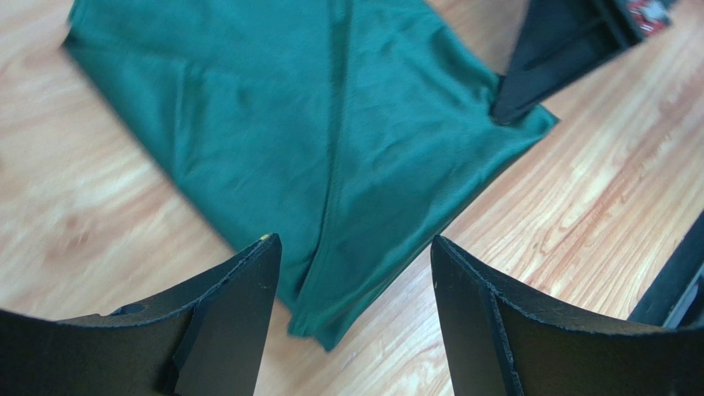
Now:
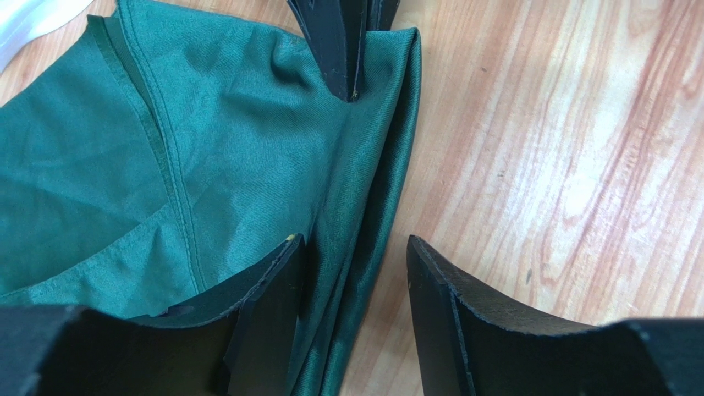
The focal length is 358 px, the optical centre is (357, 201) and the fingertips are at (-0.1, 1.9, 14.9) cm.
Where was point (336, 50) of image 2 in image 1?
[519, 98]
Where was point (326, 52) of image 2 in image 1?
[512, 94]
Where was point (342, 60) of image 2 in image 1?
[518, 105]
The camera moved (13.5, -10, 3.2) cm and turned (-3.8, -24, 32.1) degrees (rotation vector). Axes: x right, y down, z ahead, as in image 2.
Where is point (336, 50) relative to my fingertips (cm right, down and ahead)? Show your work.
In image 1: (519, 98)
Lens distortion: small
Without the rotation = (519, 98) rotated by (3.8, 24, -32.1) degrees = (626, -108)
Shift in x = 626 - 336 = 290 px
Pixels from centre = 626 - 357 = 269 px
Depth = (focal length * move right - pixels from centre * move ahead) / shift = (358 * 13.5 - 269 * 3.2) / 290 = (4833 - 860.8) / 290 = 3972.2 / 290 = 13.7 cm
Right of the camera = (x - centre x) * depth / focal length = (336 - 357) * 13.7 / 358 = -0.8 cm
Down from the camera = (y - centre y) * depth / focal length = (50 - 201) * 13.7 / 358 = -5.8 cm
Offset = (right, down, depth) - fingertips = (-0.8, -5.8, 13.7) - (-0.1, 1.9, 14.9) = (-0.7, -7.7, -1.2) cm
Between the fingers? no
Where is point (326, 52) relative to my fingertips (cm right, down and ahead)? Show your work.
In image 1: (512, 94)
Lens distortion: small
Without the rotation = (512, 94) rotated by (3.8, 24, -32.1) degrees = (614, -105)
Shift in x = 614 - 326 = 288 px
Pixels from centre = 614 - 357 = 257 px
Depth = (focal length * move right - pixels from centre * move ahead) / shift = (358 * 13.5 - 257 * 3.2) / 288 = (4833 - 822.4) / 288 = 4010.6 / 288 = 13.9 cm
Right of the camera = (x - centre x) * depth / focal length = (326 - 357) * 13.9 / 358 = -1.2 cm
Down from the camera = (y - centre y) * depth / focal length = (52 - 201) * 13.9 / 358 = -5.8 cm
Offset = (right, down, depth) - fingertips = (-1.2, -5.8, 13.9) - (-0.1, 1.9, 14.9) = (-1.1, -7.7, -1.0) cm
Between the fingers? no
